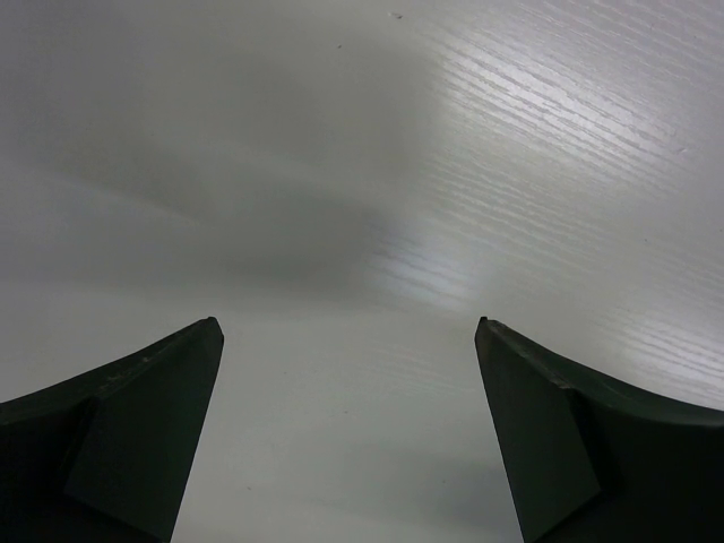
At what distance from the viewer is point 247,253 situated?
18.5 centimetres

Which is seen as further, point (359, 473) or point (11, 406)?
point (359, 473)

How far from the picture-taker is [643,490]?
0.200 feet

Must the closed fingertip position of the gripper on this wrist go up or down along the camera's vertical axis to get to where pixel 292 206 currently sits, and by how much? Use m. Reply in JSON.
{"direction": "up", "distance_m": 0.044}

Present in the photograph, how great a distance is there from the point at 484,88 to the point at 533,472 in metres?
0.122

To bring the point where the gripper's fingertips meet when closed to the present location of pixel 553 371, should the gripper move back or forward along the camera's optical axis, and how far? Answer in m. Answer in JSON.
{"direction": "back", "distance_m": 0.055}

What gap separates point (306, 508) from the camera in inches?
10.85

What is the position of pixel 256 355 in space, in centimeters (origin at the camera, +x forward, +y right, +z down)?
(21.3, -5.3, 4.0)

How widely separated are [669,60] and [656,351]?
13.6 cm

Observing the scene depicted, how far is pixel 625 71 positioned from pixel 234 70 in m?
0.134

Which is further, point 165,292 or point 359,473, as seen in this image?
point 359,473

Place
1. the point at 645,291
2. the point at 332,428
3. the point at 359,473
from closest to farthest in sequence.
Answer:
1. the point at 645,291
2. the point at 332,428
3. the point at 359,473

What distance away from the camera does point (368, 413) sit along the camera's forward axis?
0.234 m

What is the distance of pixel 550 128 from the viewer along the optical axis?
16.2 centimetres

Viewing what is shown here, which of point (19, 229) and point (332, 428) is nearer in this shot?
point (19, 229)

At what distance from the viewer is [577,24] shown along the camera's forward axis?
0.145 metres

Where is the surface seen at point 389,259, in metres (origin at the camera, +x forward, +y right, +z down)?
(0.188, 0.010, -0.005)

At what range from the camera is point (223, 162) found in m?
0.165

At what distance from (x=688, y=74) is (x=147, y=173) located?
19.8cm

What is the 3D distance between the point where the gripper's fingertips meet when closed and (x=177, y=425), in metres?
0.059

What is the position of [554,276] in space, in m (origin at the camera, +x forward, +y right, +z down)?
(0.194, 0.083, 0.002)

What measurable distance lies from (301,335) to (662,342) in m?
0.175

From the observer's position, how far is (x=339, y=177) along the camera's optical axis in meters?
0.169

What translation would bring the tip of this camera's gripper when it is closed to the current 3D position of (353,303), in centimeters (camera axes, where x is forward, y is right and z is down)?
(4.9, 0.1, -0.4)

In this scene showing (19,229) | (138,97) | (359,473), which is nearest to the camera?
(138,97)

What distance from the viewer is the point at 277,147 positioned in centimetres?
16.3

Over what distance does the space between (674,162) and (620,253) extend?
0.041m
